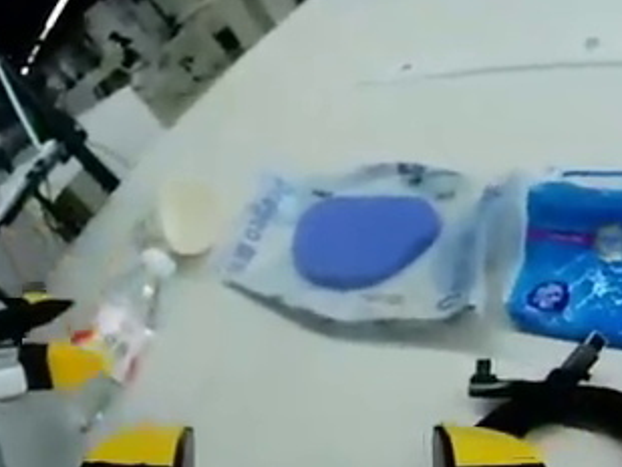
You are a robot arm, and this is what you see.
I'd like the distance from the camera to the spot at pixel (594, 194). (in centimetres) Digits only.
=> 16.8
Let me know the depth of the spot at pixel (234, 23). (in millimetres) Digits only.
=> 4123
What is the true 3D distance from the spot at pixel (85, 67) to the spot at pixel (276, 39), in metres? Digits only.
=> 4.385
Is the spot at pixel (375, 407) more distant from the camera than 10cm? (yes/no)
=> yes
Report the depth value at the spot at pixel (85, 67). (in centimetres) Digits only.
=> 411.4
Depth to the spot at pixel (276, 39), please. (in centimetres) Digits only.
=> 82.9
